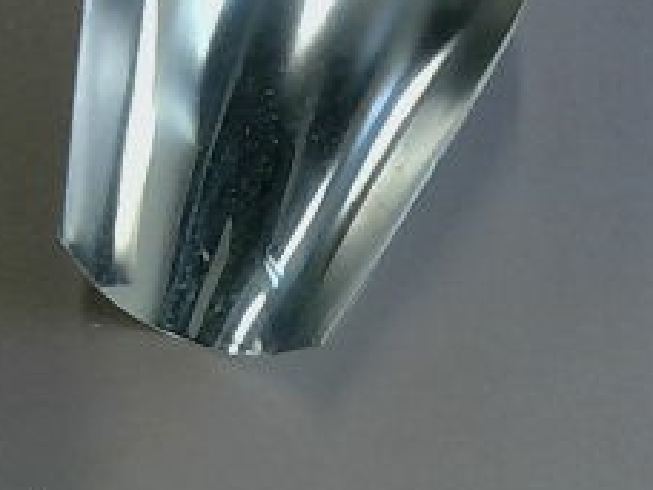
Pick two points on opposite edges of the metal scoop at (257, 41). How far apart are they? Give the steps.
True size: about 9.1 cm
Edges: (85, 22), (487, 68)
Size in pixels = sqrt((487 - 85)^2 + (68 - 22)^2) = 405 px
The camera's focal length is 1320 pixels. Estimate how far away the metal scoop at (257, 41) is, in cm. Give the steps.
Distance = focal length * true size / size in pixels = 1320 * 9.1 / 405 = 29.7 cm
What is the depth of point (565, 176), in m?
0.33
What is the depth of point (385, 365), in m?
0.34
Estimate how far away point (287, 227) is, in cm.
31.3
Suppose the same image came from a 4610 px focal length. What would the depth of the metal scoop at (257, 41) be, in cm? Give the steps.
Distance = focal length * true size / size in pixels = 4610 * 9.1 / 405 = 103.6 cm
